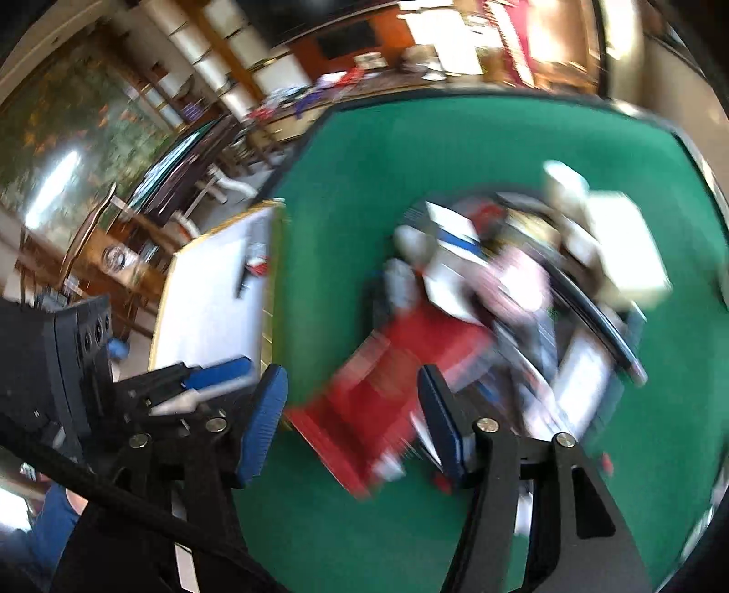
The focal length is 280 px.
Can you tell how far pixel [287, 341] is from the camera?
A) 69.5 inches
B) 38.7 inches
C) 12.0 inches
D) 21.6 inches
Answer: C) 12.0 inches
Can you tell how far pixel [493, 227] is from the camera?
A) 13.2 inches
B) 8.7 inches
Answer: B) 8.7 inches
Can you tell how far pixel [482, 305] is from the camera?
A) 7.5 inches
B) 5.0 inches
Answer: A) 7.5 inches
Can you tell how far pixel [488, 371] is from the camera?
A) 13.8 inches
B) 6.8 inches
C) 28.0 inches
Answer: B) 6.8 inches
